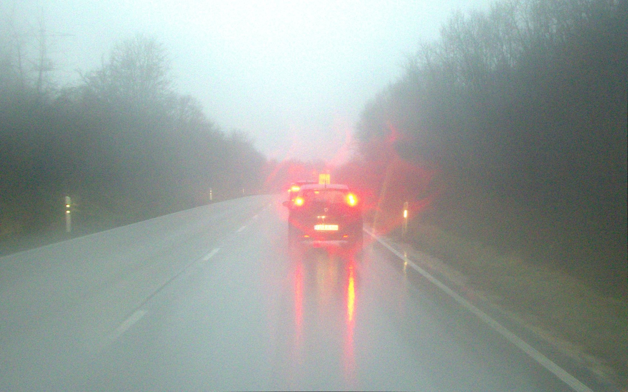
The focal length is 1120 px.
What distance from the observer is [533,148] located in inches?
1329

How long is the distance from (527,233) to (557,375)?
2527cm

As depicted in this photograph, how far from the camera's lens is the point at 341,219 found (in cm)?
2386

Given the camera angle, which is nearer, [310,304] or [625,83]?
[310,304]

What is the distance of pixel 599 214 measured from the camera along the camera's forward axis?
24.2 m

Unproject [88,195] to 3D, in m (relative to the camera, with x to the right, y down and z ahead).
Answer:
(-6.15, 0.11, 30.83)

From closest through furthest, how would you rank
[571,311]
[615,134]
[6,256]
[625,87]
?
[571,311] < [6,256] < [615,134] < [625,87]

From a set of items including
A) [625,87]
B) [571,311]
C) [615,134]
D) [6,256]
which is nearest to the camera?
[571,311]

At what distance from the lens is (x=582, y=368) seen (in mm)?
9758

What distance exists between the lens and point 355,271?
78.3 ft

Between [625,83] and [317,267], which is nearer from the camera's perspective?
[317,267]

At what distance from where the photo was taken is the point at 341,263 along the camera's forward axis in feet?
78.3

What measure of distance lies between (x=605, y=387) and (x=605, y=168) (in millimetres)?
15582

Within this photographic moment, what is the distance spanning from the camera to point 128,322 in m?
11.8

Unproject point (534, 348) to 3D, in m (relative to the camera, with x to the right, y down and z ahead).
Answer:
(2.04, 1.43, 10.26)

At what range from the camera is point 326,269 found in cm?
2382

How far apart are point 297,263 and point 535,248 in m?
11.9

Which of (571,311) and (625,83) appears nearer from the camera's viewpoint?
(571,311)

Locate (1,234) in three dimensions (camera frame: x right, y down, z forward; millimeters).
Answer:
(-8595, 1170, 31054)

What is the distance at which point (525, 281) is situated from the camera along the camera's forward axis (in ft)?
53.8

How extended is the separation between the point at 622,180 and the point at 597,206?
30.5 inches

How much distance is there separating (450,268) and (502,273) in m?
2.61

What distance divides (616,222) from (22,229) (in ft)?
58.4
